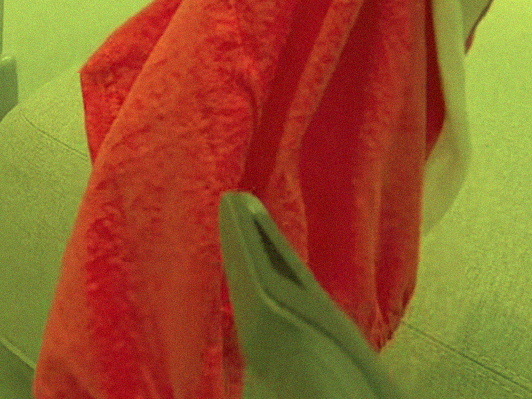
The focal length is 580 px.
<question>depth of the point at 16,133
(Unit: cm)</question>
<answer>44 centimetres.</answer>
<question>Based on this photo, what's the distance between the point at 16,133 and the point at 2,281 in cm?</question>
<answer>13 centimetres.</answer>
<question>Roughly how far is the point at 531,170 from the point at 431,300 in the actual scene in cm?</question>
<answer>17 centimetres.</answer>
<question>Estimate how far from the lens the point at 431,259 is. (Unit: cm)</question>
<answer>39 centimetres.</answer>
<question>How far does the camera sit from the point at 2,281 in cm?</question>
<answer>46 centimetres.</answer>
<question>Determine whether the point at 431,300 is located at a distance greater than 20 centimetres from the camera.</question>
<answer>Yes.</answer>
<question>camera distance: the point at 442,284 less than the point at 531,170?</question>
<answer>Yes.</answer>
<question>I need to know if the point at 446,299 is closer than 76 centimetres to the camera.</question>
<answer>Yes.</answer>
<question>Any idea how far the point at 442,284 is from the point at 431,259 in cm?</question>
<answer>2 centimetres.</answer>
